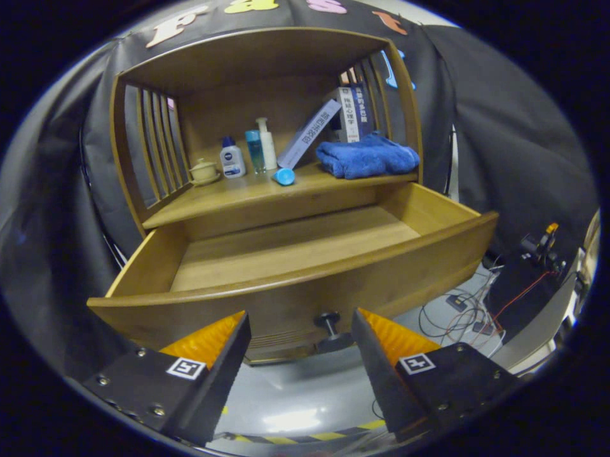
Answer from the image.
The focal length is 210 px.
Q: For this image, determine the depth of the countertop at <220, 200>.
A: 35.2 cm
Q: Quick one: the drawer at <296, 279> nearer the lens than the point at <138, 201>? Answer yes or no.
A: yes
Q: Does the towel at <367, 158> lie beyond 72 cm of the camera? Answer yes or no.
A: no
Q: If I'm looking through this camera, how far away is the point at <377, 188>?
A: 51.7 cm
Q: Where along the depth axis is the point at <203, 310>, counting from the camera?
A: 14.4 cm
Q: Not the pixel distance, the real one: how far is the point at <159, 206> from the countertop at <220, 200>?
A: 16.5 cm
Q: What's the depth of the point at <159, 206> in this frame?
A: 37.4 cm
